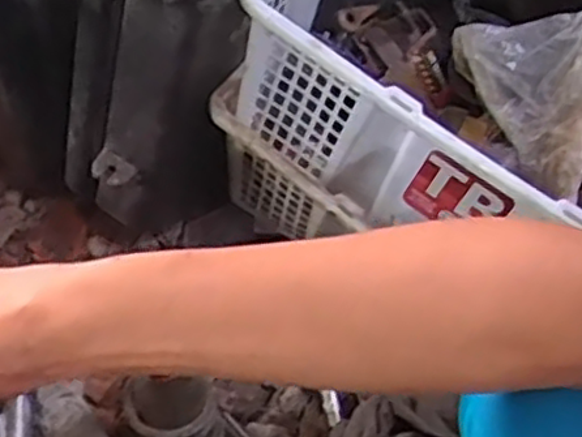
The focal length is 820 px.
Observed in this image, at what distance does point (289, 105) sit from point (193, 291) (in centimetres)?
42.7

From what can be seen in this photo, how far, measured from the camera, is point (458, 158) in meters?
0.63

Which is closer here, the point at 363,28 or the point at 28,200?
the point at 363,28

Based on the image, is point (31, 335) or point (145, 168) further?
point (145, 168)

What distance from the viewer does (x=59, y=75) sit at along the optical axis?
0.82 metres

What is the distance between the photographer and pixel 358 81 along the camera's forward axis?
0.64m

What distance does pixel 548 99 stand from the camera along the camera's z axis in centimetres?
66.2

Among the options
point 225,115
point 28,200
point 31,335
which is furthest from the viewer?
point 28,200

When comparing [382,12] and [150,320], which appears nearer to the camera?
[150,320]

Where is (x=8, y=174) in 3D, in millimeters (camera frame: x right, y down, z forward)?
(-327, -51, 985)

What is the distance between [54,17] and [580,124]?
1.565ft

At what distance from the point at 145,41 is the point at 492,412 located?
0.43 m

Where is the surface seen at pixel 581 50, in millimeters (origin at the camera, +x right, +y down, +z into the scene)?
(230, -134, 643)

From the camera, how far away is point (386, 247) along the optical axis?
1.118 feet

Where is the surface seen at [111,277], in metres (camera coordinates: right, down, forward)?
(-0.065, 0.021, 0.302)

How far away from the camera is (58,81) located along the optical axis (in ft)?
2.71

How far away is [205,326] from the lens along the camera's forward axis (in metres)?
0.31

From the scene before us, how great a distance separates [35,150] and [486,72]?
1.580 ft

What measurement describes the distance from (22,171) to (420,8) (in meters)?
0.50

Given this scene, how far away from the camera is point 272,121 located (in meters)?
0.74

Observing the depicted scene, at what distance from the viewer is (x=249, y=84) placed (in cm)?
72.3

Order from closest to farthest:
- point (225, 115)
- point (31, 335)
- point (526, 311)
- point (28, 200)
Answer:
1. point (31, 335)
2. point (526, 311)
3. point (225, 115)
4. point (28, 200)

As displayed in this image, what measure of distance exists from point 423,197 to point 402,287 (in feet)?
1.23
